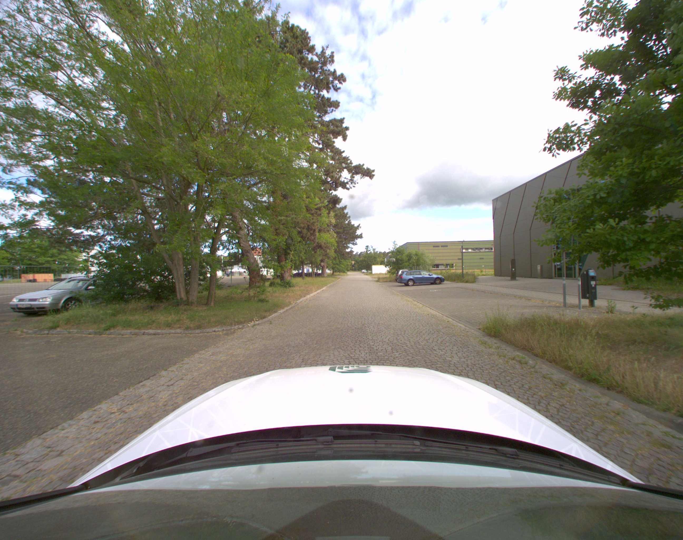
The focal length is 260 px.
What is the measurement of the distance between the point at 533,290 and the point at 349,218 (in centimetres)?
3604

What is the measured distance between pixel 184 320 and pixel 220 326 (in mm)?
1244

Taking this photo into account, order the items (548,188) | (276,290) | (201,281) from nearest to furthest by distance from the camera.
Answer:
(548,188) < (201,281) < (276,290)

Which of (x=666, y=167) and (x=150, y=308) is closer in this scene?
(x=666, y=167)

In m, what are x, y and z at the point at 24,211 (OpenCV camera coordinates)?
(-9.77, -1.72, 7.76)

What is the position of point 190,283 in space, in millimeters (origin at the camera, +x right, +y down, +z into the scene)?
(-5966, 545, 9779)

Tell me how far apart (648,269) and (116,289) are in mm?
14408

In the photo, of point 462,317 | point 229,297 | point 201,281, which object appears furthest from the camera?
point 229,297

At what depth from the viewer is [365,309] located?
9877 millimetres

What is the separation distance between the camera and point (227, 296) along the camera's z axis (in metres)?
14.1

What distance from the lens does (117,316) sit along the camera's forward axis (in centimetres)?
811

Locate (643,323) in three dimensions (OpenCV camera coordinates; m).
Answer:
(6.81, 1.24, 5.86)

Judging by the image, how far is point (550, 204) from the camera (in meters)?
4.74

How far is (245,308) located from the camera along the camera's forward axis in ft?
31.2

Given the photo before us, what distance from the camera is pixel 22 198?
7566mm

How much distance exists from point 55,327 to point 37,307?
3.91 metres

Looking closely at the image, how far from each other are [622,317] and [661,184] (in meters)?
3.38

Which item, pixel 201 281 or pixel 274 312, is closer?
pixel 274 312

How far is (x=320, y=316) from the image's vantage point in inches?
345

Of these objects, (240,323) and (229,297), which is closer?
(240,323)

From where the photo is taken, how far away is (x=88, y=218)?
873 cm

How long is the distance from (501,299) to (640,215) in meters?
8.38

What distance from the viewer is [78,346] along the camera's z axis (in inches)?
226
